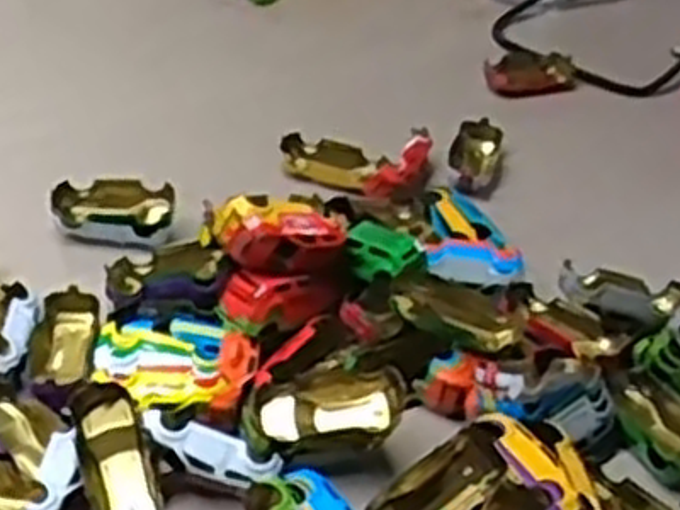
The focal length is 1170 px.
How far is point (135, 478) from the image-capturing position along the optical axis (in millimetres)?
485

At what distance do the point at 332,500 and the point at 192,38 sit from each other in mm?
442

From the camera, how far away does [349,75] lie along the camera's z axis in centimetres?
81.0

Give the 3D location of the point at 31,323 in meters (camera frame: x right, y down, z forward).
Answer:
(-0.144, 0.032, 0.540)

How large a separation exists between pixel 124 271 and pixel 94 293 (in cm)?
2.3

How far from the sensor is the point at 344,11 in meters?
0.88

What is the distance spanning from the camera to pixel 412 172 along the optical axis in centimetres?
68.4

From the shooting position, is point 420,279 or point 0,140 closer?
point 420,279

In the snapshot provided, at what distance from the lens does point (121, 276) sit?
577 mm

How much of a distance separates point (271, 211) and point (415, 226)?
11.3 cm

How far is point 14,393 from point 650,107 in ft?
1.59

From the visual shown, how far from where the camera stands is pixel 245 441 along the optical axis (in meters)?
0.50

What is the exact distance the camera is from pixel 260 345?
56.0 cm

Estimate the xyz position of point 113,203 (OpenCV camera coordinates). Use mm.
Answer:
(-122, -28, 627)

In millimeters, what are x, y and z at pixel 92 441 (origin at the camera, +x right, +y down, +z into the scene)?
(-105, 79, 487)

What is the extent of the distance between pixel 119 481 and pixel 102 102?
12.57 inches

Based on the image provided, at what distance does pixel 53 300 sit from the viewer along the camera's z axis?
55.8 centimetres

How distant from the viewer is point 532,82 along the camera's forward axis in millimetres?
804

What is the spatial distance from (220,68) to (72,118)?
0.408 ft

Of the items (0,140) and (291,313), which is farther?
(0,140)
